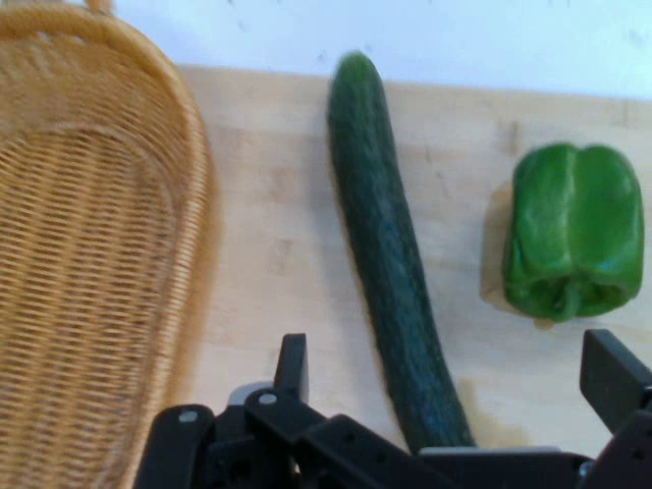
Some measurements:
Please compute the straight-line distance between the surface at x=241, y=185 and the surface at x=603, y=164. Answer in a sentence.
=> It comes to 212 mm.
distance from camera to the pepper? Answer in a sentence.
=> I'd estimate 289 mm.
At which pixel can you see the basket, and how far away, in millimetres?
=> x=92, y=255, 390 mm
depth from camera for the surface at x=246, y=35
Tell me briefly.
=> Close to 439 mm.
